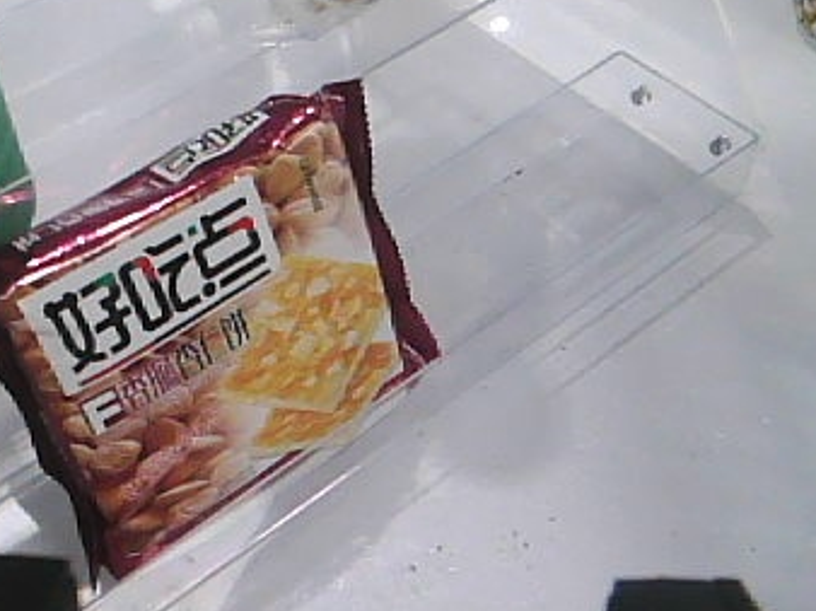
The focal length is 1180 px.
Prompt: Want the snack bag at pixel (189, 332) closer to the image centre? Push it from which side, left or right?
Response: left

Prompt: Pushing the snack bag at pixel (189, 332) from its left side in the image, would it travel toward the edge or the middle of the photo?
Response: the middle

